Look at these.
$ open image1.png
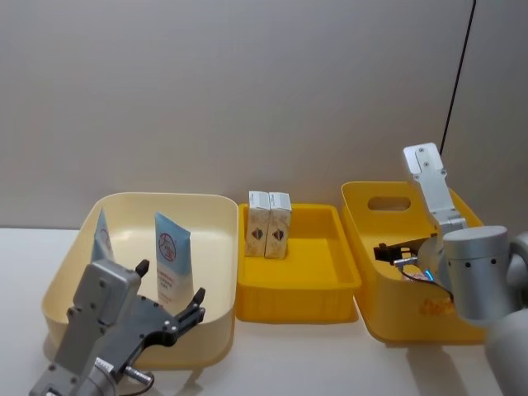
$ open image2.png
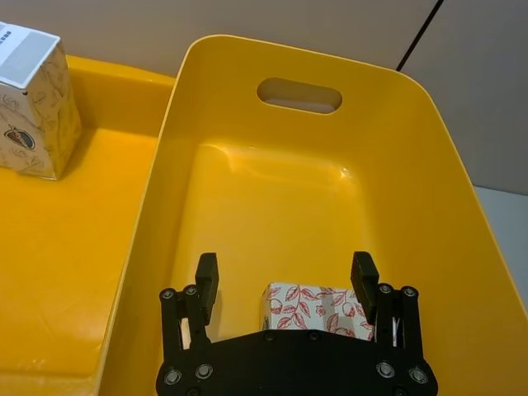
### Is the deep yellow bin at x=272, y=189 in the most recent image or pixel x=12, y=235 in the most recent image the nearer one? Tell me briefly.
Pixel x=12, y=235 in the most recent image is nearer.

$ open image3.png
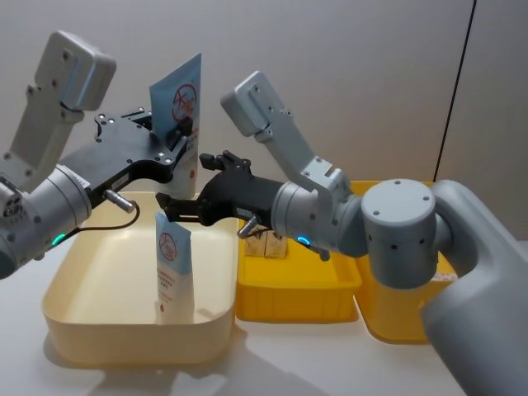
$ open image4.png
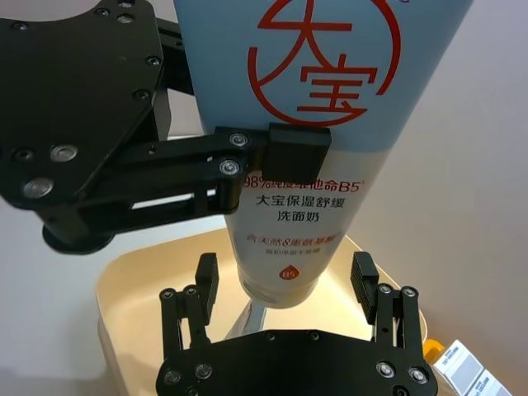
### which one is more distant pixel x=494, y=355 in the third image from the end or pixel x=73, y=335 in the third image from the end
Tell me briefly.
Probably pixel x=73, y=335 in the third image from the end.

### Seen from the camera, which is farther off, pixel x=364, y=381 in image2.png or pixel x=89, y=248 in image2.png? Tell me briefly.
Pixel x=89, y=248 in image2.png is further.

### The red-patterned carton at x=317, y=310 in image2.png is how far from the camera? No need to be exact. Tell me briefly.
Around 236 millimetres.

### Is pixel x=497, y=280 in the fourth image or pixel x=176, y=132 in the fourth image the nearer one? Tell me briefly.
Pixel x=497, y=280 in the fourth image, it seems.

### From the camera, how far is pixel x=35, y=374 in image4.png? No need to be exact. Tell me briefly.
Pixel x=35, y=374 in image4.png sits about 319 millimetres away.

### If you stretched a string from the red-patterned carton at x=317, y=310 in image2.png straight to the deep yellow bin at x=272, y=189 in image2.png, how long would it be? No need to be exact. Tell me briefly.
131 millimetres or so.

